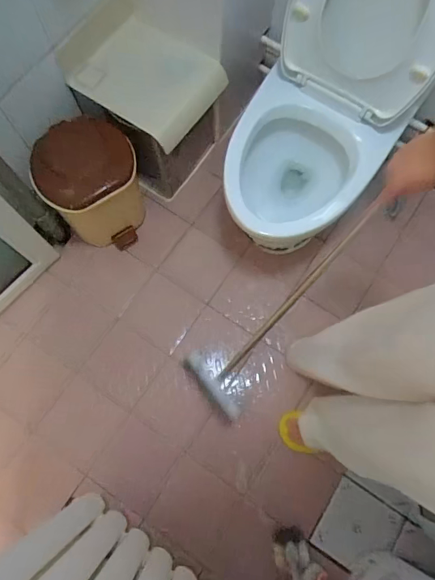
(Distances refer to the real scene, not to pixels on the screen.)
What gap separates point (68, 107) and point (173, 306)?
633 millimetres

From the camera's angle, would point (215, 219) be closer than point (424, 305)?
No

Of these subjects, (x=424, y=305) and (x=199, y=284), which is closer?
(x=424, y=305)

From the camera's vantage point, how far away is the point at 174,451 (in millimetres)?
1163

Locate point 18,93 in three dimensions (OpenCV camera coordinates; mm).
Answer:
(-477, -471, 961)

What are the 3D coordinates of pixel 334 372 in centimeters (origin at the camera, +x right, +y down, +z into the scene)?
(29.3, 20.8, 100.2)

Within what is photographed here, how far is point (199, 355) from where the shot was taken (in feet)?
3.897

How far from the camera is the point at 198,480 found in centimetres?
113.5

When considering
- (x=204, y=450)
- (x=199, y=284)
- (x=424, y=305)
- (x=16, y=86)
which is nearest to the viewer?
(x=424, y=305)

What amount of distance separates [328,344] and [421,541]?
0.545 m

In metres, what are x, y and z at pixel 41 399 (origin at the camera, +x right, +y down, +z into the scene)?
(-0.558, 0.346, 1.265)

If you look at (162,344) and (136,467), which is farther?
(162,344)

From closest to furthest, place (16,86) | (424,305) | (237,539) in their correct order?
(424,305) < (16,86) < (237,539)

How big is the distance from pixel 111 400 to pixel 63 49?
92.9cm

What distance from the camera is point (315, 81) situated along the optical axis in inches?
38.47

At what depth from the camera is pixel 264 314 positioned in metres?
1.249

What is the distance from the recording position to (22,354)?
123.9 cm

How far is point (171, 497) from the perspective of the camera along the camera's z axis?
1.111 metres

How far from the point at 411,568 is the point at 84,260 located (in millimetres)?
1170

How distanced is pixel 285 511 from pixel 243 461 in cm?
16.8

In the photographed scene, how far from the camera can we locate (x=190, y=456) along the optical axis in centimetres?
116.1

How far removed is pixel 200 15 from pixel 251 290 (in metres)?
0.841

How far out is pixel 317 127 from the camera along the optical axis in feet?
3.464
